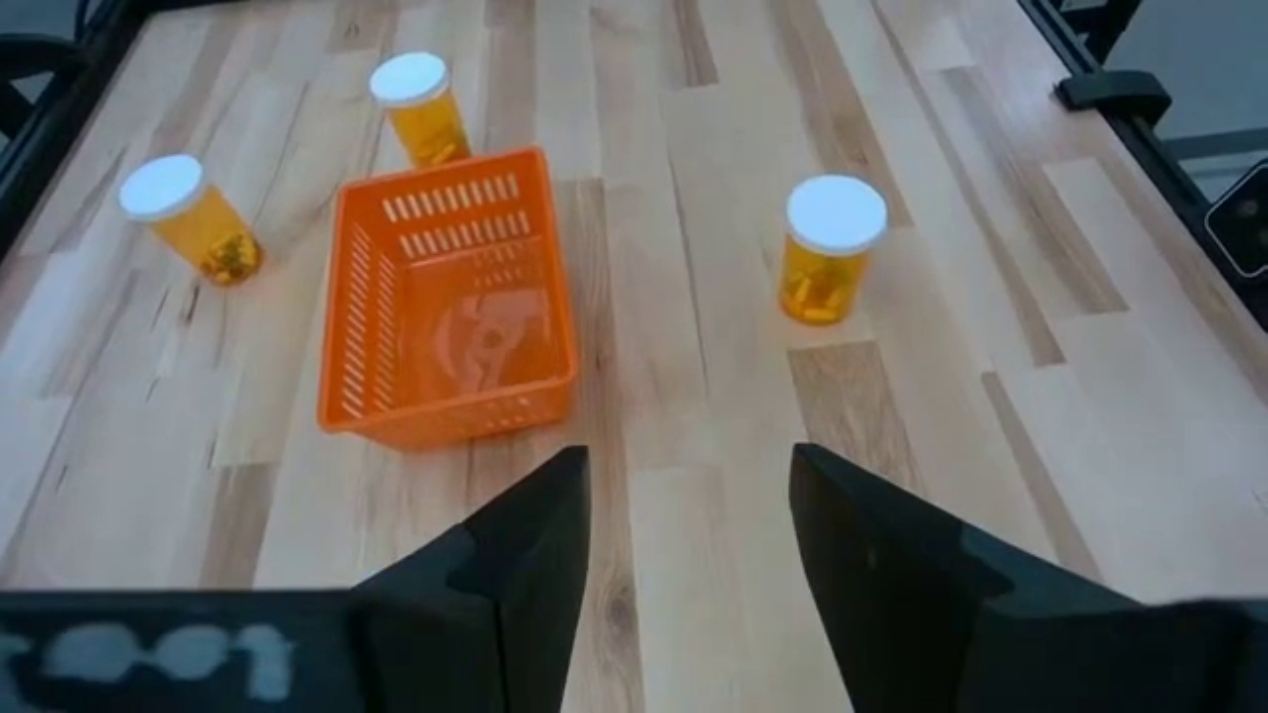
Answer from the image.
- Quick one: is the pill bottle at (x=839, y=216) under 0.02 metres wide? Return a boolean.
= false
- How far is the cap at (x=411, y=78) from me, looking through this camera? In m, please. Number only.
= 0.375
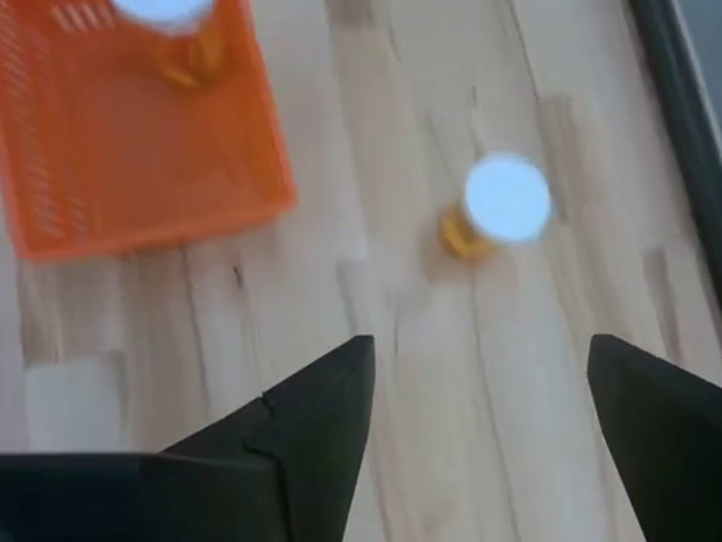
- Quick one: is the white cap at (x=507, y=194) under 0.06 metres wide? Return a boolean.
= true
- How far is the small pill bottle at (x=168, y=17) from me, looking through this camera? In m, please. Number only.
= 0.219
